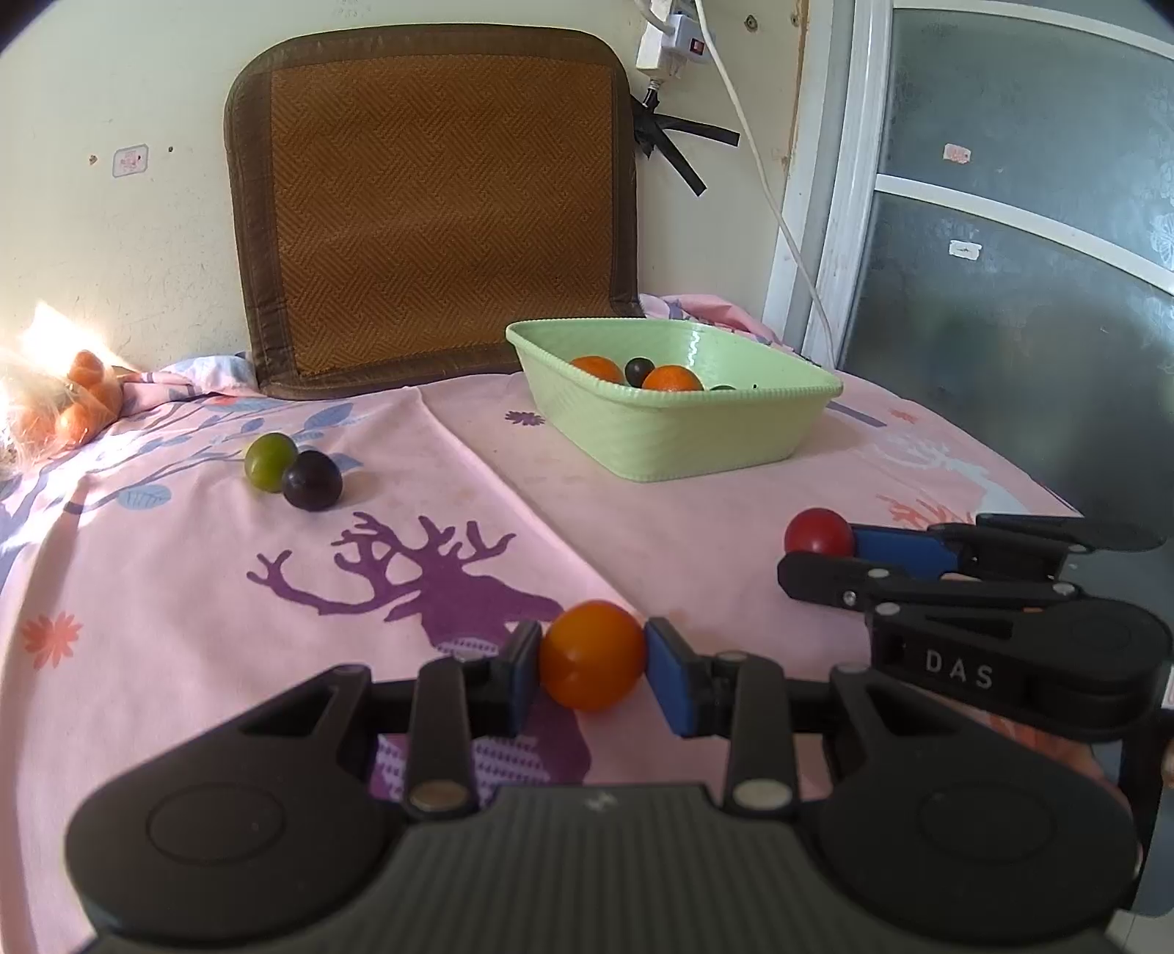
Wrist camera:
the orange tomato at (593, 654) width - 3.1cm.
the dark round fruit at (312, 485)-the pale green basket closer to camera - The dark round fruit.
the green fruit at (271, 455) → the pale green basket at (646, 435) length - 18.1cm.
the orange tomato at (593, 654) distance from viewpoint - 13.9cm.
